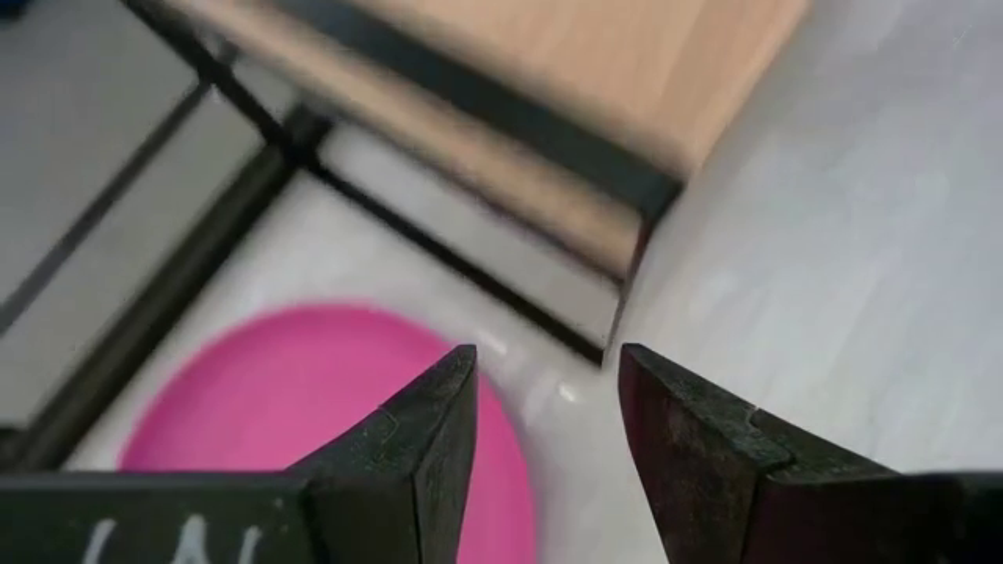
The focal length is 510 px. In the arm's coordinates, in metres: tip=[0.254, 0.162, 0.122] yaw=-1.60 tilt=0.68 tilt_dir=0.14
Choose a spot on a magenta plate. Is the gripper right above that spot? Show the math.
Magenta plate: at (268, 409)
Where the gripper would land: (566, 418)
Error right in the image ≈ -0.145 m
Error up in the image ≈ 0.004 m
Image right, in the arm's axes = (cos(yaw), sin(yaw)) = (cos(-1.60), sin(-1.60)) = (-0.029, -1.000)
Image up, in the arm's axes = (-sin(yaw), cos(yaw)) = (1.000, -0.029)
Move = error right · image right + error up · image up = -0.145 · (-0.029, -1.000) + 0.004 · (1.000, -0.029) = (0.008, 0.145) m
Target = tip + move = (0.254, 0.162) + (0.008, 0.145) = (0.262, 0.307) m
Length of the move = √(0.008² + 0.145²) = 0.145 m
Lined up (within 0.02 m)? 0.145 ≥ 0.02, so no
